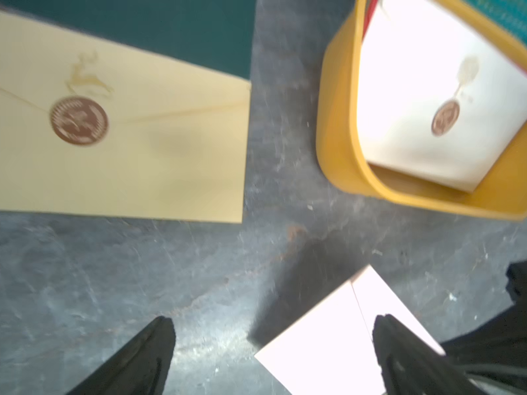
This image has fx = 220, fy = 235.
Query: Getting the paper @ (x=447, y=99) to the round brown seal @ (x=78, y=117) means moving it which way on screen, right or left?
Result: Left
Query: The gripper should back off from the envelope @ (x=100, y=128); which way should it move sideways?
Result: Right
Query: In the direction the gripper is pointing, would moving 13 cm leave the fingertips short of the round brown seal?
Result: No
